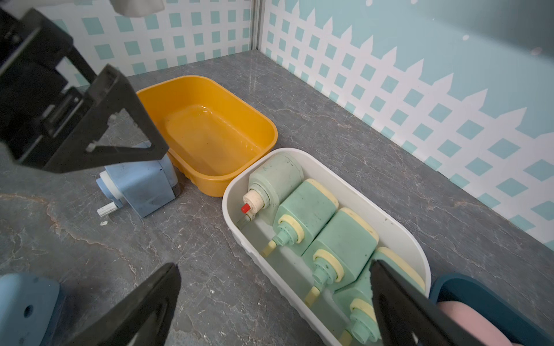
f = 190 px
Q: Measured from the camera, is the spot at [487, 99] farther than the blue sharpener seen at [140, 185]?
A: Yes.
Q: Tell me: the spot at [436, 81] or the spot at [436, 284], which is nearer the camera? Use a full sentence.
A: Weighing the spot at [436, 81] against the spot at [436, 284] for camera distance, the nearer is the spot at [436, 284].
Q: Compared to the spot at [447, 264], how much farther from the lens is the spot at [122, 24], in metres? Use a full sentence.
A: Measured from the camera, the spot at [122, 24] sits behind the spot at [447, 264] by 0.149 m.
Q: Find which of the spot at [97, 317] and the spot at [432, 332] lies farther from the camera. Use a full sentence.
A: Between the spot at [97, 317] and the spot at [432, 332], the greater distance from the camera belongs to the spot at [97, 317].
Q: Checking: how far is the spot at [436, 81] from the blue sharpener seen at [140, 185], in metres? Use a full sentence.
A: The distance of the spot at [436, 81] from the blue sharpener seen at [140, 185] is about 0.556 m.
